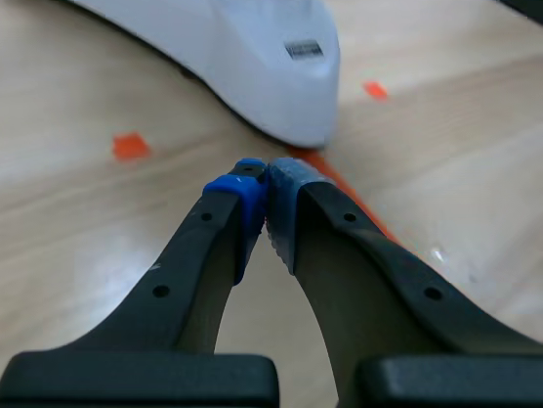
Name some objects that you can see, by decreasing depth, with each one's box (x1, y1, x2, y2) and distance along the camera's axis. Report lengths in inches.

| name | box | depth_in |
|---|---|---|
| orange tape piece | [363, 81, 389, 101] | 12.9 |
| orange tape piece | [288, 148, 399, 245] | 9.8 |
| orange tape piece | [113, 132, 150, 161] | 8.7 |

